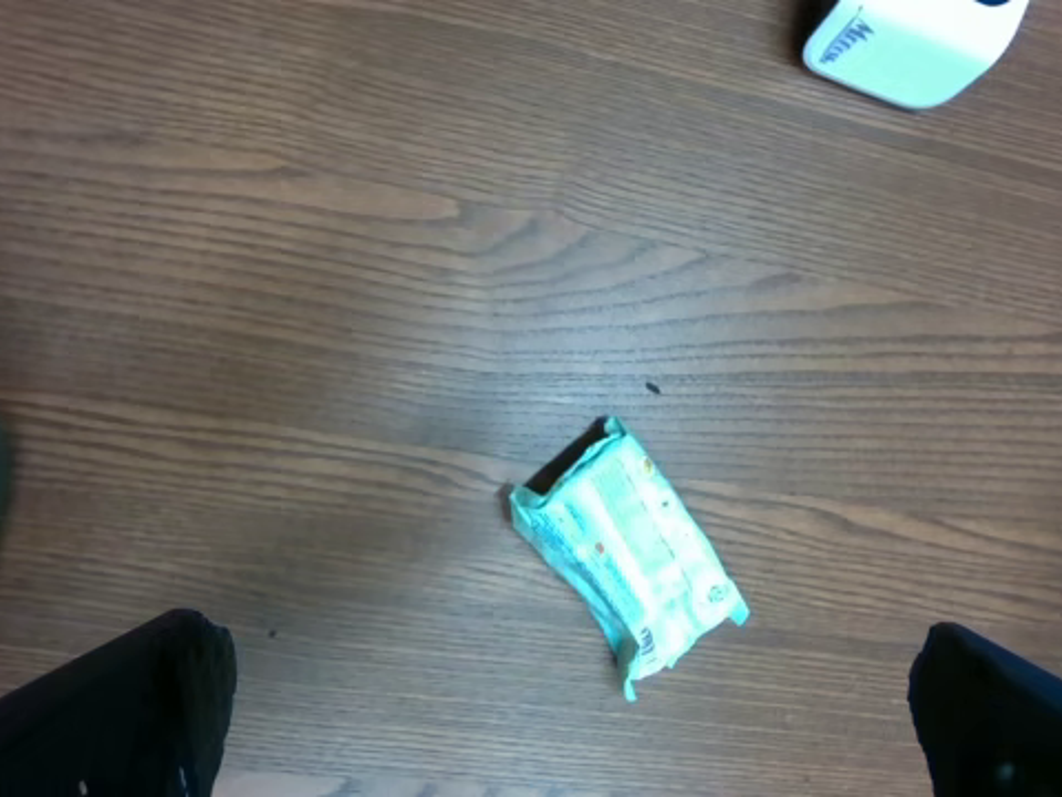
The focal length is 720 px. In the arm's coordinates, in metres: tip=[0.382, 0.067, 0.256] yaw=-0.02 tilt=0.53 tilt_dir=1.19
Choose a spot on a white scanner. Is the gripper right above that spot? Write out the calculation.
White scanner: at (906, 52)
Going straight down, the gripper lands at: (456, 488)
Error right in the picture ≈ 0.217 m
Error up in the picture ≈ 0.220 m
Picture right, in the arm's axes = (cos(yaw), sin(yaw)) = (cos(-0.02), sin(-0.02)) = (1.000, -0.020)
Picture up, in the arm's axes = (-sin(yaw), cos(yaw)) = (0.020, 1.000)
Move = error right × picture right + error up × picture up = 0.217 × (1.000, -0.020) + 0.220 × (0.020, 1.000) = (0.221, 0.216) m
Goal = tip + move = (0.382, 0.067) + (0.221, 0.216) = (0.603, 0.283) m
Length of the move = √(0.221² + 0.216²) = 0.309 m
Lined up (within 0.02 m)? 0.309 ≥ 0.02, so no
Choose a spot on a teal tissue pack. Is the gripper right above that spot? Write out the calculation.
Teal tissue pack: at (600, 516)
Going straight down, the gripper lands at: (456, 488)
Error right in the picture ≈ 0.065 m
Error up in the picture ≈ -0.012 m
Picture right, in the arm's axes = (cos(yaw), sin(yaw)) = (cos(-0.02), sin(-0.02)) = (1.000, -0.020)
Picture up, in the arm's axes = (-sin(yaw), cos(yaw)) = (0.020, 1.000)
Move = error right × picture right + error up × picture up = 0.065 × (1.000, -0.020) + (-0.012) × (0.020, 1.000) = (0.065, -0.013) m
Goal = tip + move = (0.382, 0.067) + (0.065, -0.013) = (0.447, 0.054) m
Length of the move = √(0.065² + (-0.013)²) = 0.066 m
Lined up (within 0.02 m)? 0.066 ≥ 0.02, so no
